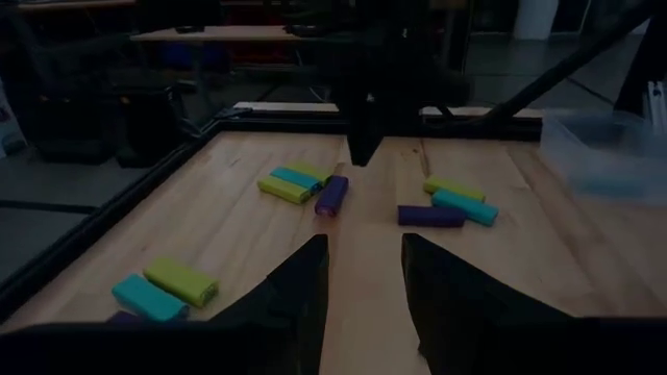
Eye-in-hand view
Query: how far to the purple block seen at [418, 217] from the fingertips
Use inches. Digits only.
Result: 11.7
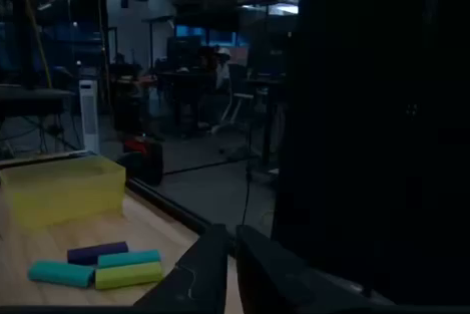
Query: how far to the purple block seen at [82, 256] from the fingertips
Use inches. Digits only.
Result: 13.5
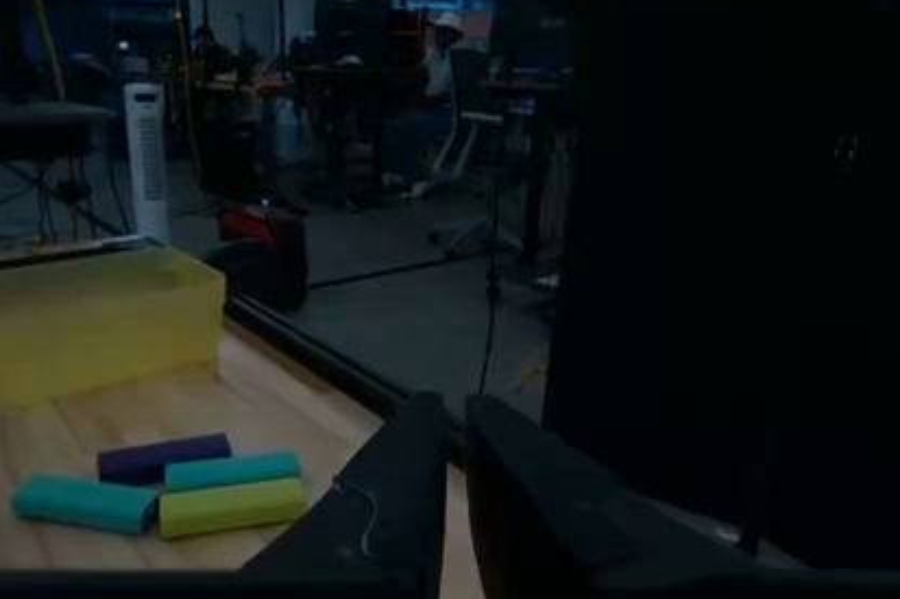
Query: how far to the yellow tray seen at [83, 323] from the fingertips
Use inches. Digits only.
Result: 17.7
